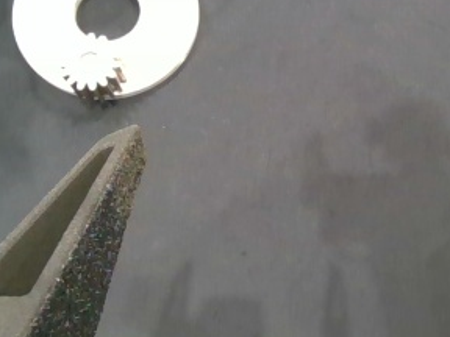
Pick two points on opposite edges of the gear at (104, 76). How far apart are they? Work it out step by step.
True span: about 3.7 cm
Opposite edges: (79, 57), (121, 90)
Span in pixels = sqrt((121 - 79)^2 + (90 - 57)^2) = 53 px
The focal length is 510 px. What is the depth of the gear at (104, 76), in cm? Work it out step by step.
Depth = focal length * true span / span in pixels = 510 * 3.7 / 53 = 35.6 cm
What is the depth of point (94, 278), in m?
0.09
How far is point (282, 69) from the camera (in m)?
0.40
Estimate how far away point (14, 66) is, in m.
0.38
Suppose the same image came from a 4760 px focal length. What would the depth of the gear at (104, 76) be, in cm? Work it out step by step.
Depth = focal length * true span / span in pixels = 4760 * 3.7 / 53 = 332.3 cm
